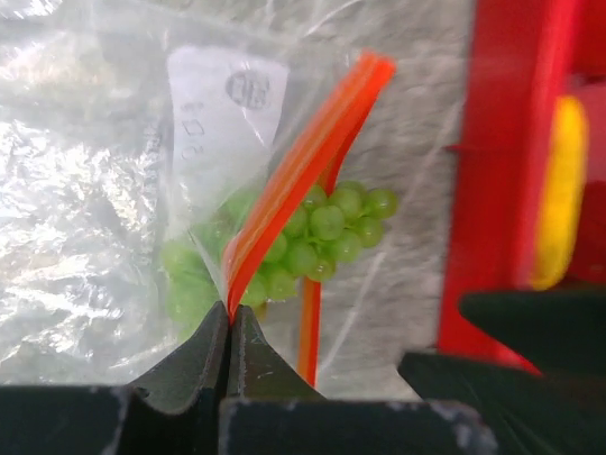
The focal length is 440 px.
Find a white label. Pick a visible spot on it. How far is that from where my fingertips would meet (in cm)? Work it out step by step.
Where the fingertips would meet: pixel (235, 313), depth ≈ 14.9 cm
White label: pixel (228, 92), depth ≈ 23.7 cm
Forward = object depth − fingertip depth = 23.7 − 14.9 = 8.8 cm
Right of the fingertips ≈ -0.8 cm
Down from the fingertips ≈ -10.9 cm
Total distance = √(forward² + right² + down²) = √(8.8² + (-0.8)² + (-10.9)²) = 14.0 cm
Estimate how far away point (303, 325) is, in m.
0.283
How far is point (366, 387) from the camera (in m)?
0.313
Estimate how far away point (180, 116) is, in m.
0.235
